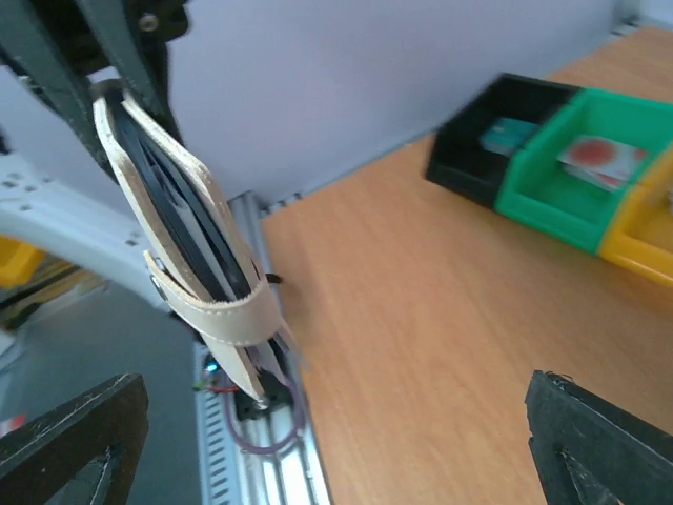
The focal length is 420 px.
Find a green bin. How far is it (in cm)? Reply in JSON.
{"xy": [568, 184], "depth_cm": 51.1}
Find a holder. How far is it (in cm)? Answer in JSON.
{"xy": [226, 304], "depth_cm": 11.3}
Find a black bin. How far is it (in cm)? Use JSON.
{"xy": [477, 158], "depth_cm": 59.3}
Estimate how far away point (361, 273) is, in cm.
54.4
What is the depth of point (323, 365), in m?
0.479
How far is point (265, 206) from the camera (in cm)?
75.5
